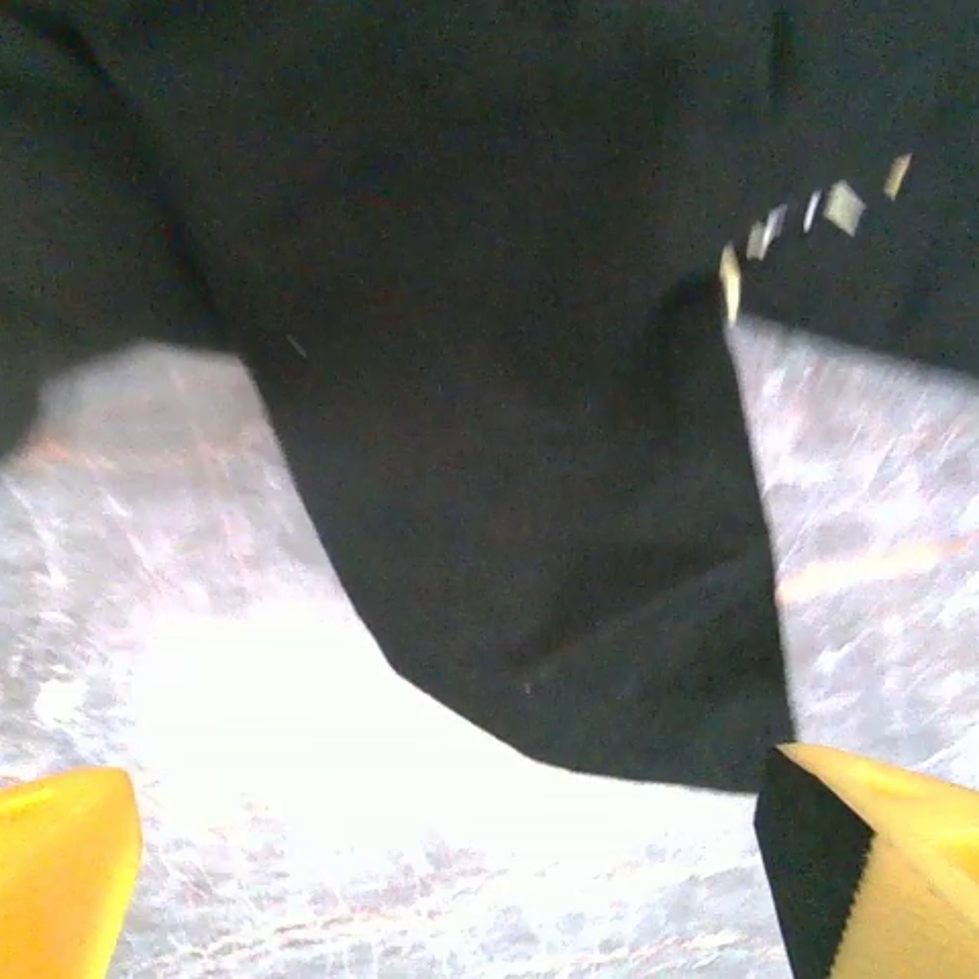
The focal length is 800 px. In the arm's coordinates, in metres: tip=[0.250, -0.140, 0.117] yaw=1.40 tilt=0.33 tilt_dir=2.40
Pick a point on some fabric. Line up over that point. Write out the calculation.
Fabric: at (451, 219)
Spot straight below the gripper: (368, 560)
Offset right in the picture ≈ 0.023 m
Offset up in the picture ≈ 0.081 m
Picture right, in the arm's axes = (cos(yaw), sin(yaw)) = (cos(1.40), sin(1.40)) = (0.170, 0.985)
Picture up, in the arm's axes = (-sin(yaw), cos(yaw)) = (-0.985, 0.170)
Move = offset right × picture right + offset up × picture up = 0.023 × (0.170, 0.985) + 0.081 × (-0.985, 0.170) = (-0.076, 0.036) m
Goal = tip + move = (0.250, -0.140) + (-0.076, 0.036) = (0.174, -0.104) m
Distance to move = √((-0.076)² + 0.036²) = 0.084 m
Already lined up (within 0.02 m)? 0.084 ≥ 0.02, so no
